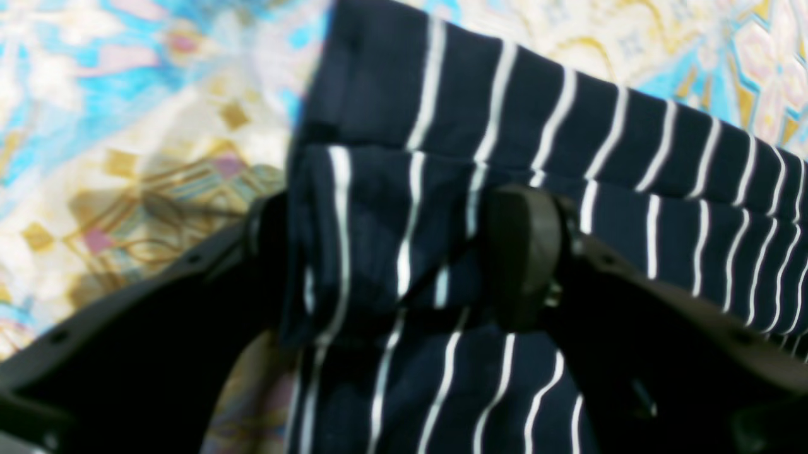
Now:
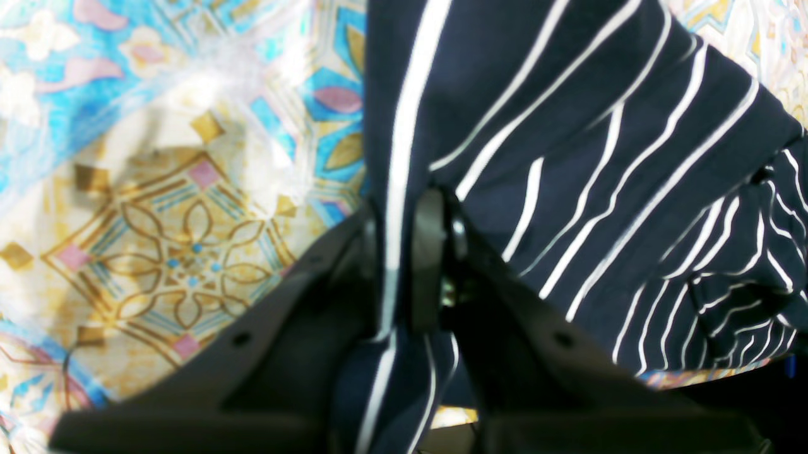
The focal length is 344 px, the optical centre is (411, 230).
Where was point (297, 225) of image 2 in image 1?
hidden
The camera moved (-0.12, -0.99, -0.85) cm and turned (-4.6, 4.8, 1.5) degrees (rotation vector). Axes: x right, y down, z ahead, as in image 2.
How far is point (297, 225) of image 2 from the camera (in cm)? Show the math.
Same point in image 1: hidden, so can't triangulate
Depth by eye ≈ 12.5 cm
